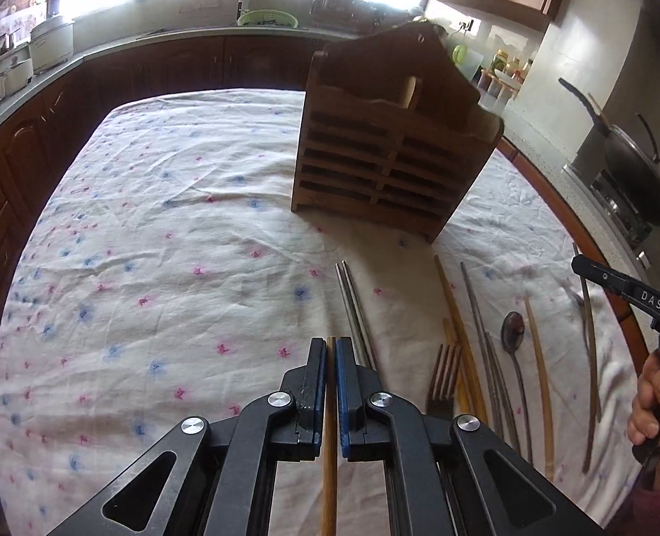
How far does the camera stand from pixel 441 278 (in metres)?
0.236

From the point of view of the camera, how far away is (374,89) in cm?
20.2

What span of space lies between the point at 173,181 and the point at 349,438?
27.4cm

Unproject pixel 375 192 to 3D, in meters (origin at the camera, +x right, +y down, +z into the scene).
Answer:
(0.038, -0.063, 0.227)

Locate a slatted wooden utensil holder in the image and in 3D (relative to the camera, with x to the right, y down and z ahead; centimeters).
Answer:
[387,157], at (4.3, -8.4, 20.0)

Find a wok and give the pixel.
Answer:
(637, 175)

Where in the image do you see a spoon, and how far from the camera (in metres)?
(513,331), 0.203 metres

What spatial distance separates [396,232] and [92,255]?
0.900 ft

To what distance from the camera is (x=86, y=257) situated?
0.559 ft

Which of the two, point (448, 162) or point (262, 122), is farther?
point (262, 122)

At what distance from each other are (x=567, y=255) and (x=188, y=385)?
509 millimetres

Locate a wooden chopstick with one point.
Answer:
(328, 476)

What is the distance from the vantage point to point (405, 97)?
0.174 meters

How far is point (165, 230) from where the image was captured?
0.205 metres

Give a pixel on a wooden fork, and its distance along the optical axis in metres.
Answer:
(443, 377), 0.180 metres

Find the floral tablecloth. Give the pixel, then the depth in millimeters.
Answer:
(158, 258), 188 millimeters

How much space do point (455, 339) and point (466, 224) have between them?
0.156 m

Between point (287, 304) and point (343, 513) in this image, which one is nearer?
point (343, 513)

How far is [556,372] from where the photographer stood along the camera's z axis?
0.200 m

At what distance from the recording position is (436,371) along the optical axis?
181 millimetres

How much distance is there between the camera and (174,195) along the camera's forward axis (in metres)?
0.229

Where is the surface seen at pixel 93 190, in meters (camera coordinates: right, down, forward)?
(-0.254, -0.085, 0.215)
